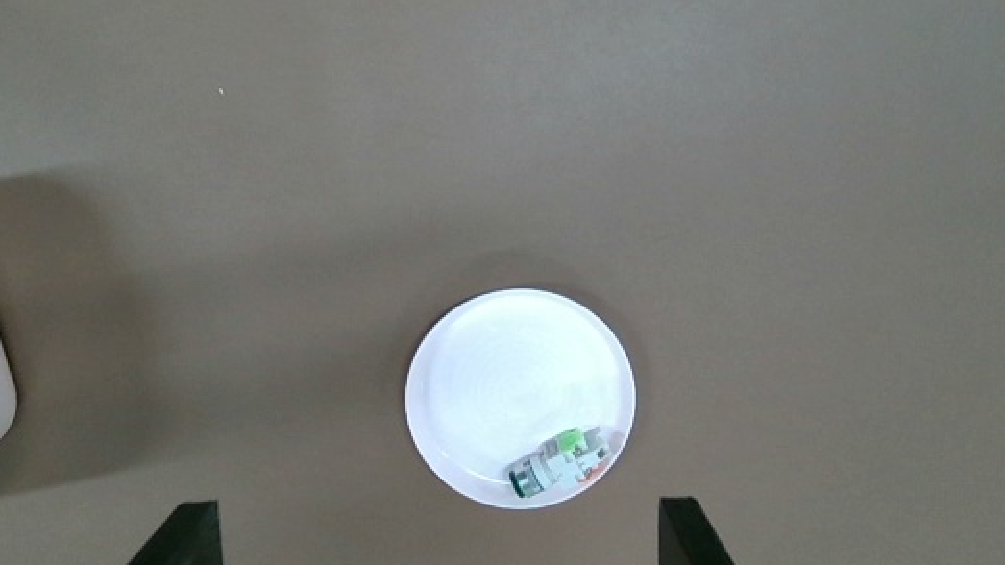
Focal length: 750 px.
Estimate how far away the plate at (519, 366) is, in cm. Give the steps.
Real size: about 18.5 cm
Opposite edges: (406, 398), (635, 398)
Size in the image = 635 - 406 = 229 px
Distance = focal length * real size / size in the image = 750 * 18.5 / 229 = 60.6 cm
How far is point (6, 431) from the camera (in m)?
0.623
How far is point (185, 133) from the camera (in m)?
0.586
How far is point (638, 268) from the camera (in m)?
0.600
